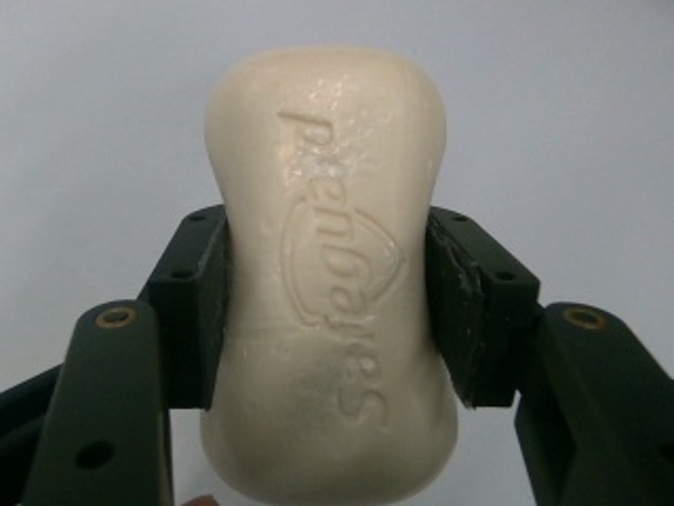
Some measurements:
Please report the distance between the lens and the soap @ (327, 262).
Answer: about 8.8 cm
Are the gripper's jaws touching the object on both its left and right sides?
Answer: Yes, on both sides
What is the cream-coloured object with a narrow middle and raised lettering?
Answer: It is a bar of soap.
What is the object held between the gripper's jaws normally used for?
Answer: Washing the skin
For this image, is point (127, 321) less than 3 cm away from the camera? True or false?
Answer: false
How far into the scene is point (666, 279), counting from the camera?
Answer: about 20.7 cm
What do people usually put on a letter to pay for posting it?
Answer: A postage stamp
